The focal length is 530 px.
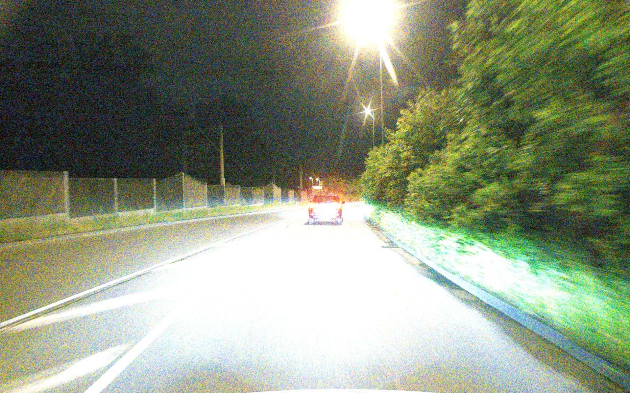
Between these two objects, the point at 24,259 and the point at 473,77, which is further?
the point at 24,259

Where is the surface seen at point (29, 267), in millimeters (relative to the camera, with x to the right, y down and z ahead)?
(-6303, 1505, 11809)

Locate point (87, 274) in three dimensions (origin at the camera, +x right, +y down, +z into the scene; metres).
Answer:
(-4.56, 1.50, 10.70)

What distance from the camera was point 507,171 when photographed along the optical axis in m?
9.29

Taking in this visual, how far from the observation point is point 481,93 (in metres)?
10.3

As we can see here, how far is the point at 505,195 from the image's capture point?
8317 millimetres

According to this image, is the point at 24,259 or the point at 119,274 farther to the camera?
the point at 24,259

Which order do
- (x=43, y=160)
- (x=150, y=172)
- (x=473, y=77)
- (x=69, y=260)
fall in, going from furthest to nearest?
(x=150, y=172), (x=43, y=160), (x=69, y=260), (x=473, y=77)

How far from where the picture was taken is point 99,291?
28.4 feet

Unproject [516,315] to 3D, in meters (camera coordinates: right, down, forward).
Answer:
(2.60, 1.46, 6.81)

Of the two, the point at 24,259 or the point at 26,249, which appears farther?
the point at 26,249

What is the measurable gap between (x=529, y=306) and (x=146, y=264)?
8709 millimetres

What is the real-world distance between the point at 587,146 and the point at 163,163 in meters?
61.1

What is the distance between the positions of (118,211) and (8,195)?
7.07 m

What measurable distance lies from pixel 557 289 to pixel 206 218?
1142 inches

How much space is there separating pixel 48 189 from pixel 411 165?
13046 millimetres

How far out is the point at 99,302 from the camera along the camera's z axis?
7723 millimetres

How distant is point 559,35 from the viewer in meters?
5.61

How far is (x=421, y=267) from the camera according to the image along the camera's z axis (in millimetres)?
11824

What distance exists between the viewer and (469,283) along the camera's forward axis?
893cm

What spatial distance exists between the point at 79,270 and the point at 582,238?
31.4 ft

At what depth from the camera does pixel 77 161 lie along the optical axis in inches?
1908

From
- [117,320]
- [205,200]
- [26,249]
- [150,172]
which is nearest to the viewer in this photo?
[117,320]
